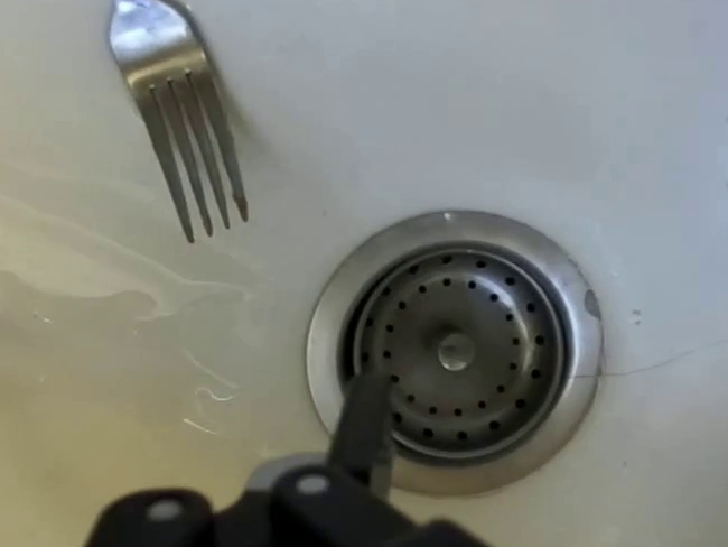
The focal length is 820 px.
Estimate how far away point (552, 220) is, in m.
0.293
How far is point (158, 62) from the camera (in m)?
0.250
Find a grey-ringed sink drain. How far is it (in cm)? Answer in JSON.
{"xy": [455, 312], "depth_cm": 30.4}
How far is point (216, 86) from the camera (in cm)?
26.8
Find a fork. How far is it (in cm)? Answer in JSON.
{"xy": [157, 45], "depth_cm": 25.0}
